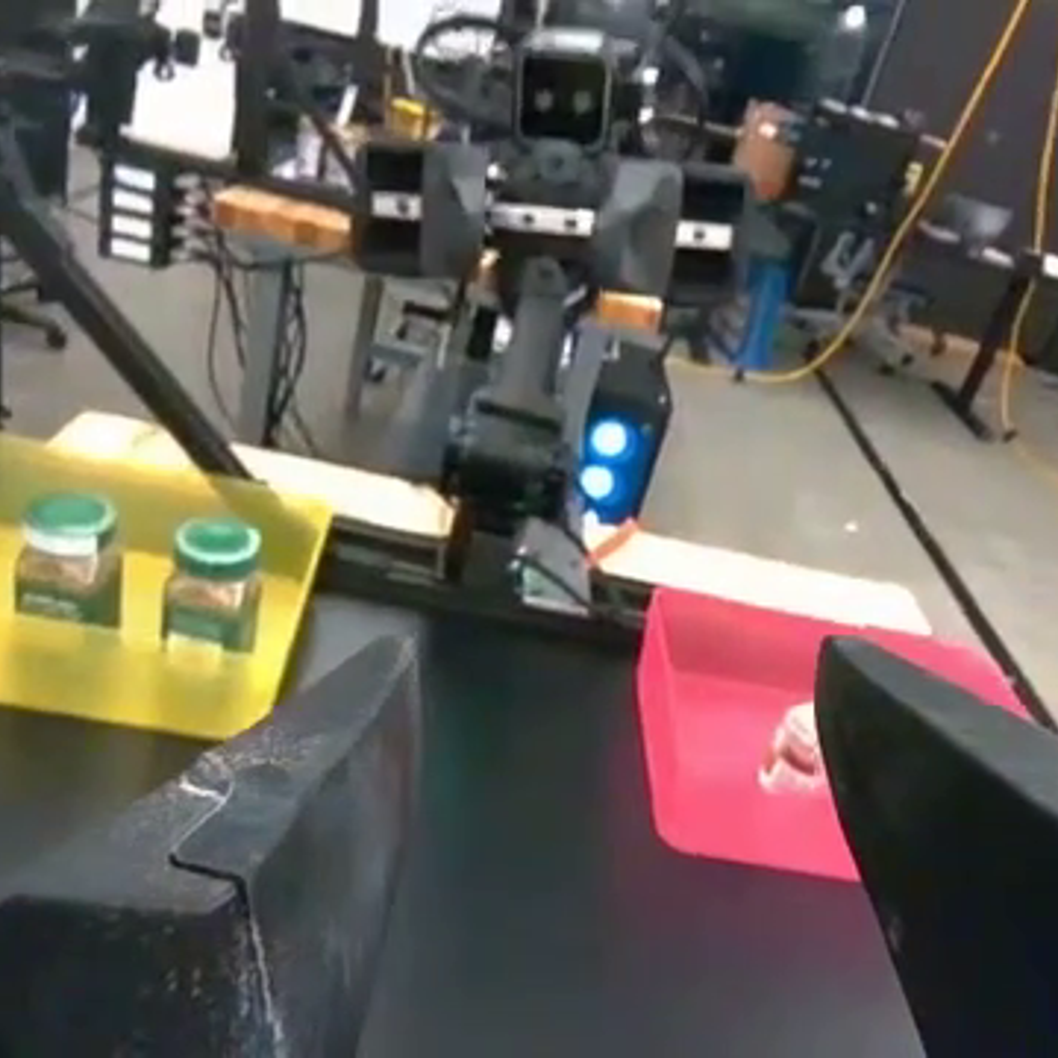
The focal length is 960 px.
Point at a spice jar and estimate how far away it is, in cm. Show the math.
Pixel: (69, 571)
Edge pixels: (65, 618), (75, 495)
Span in the image = sqrt((75 - 65)**2 + (618 - 495)**2) = 123 px
Real span ~ 6.4 cm
Distance from the camera = focal length * real span / span in the image = 960 * 6.4 / 123 = 50.0 cm
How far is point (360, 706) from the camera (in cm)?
8.6
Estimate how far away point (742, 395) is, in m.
4.06
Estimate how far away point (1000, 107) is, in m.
4.16
